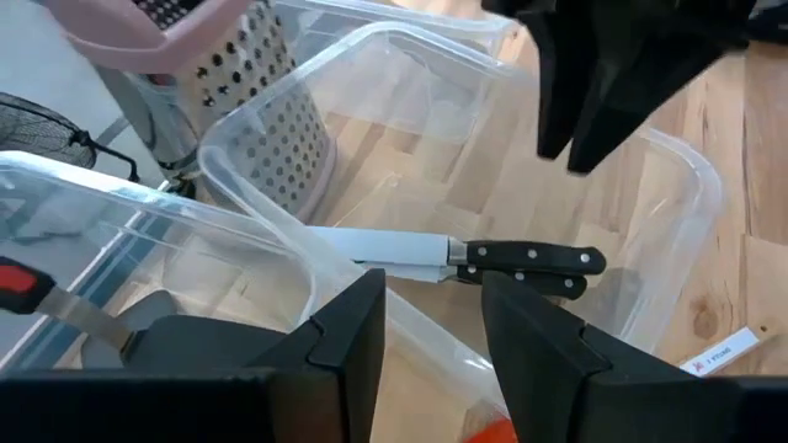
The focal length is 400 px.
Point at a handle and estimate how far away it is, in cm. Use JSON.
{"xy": [526, 256], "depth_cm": 30.4}
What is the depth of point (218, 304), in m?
0.349
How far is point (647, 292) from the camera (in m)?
0.185
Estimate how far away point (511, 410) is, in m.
0.083
